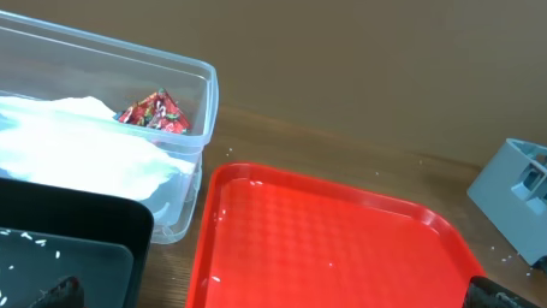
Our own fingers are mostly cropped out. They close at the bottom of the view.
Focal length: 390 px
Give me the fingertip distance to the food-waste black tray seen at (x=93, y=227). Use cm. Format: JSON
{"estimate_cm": 25.4}
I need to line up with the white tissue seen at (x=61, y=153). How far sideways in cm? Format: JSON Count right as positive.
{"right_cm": -16.0}
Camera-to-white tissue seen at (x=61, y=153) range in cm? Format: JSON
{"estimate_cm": 28.9}
